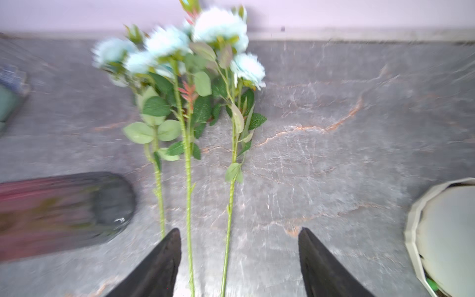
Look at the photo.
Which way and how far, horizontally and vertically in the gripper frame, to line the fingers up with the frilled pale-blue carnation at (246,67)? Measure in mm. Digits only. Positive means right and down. 10, -75
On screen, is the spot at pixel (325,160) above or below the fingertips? above
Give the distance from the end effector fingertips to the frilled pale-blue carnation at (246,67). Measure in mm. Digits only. 211
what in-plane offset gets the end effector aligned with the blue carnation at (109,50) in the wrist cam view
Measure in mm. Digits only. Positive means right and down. -220, -97
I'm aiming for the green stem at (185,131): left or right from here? left
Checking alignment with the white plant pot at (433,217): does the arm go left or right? right
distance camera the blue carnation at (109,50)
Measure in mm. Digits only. 282
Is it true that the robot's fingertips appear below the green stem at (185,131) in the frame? yes
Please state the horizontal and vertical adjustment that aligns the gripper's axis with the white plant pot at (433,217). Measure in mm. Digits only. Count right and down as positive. 250, 85
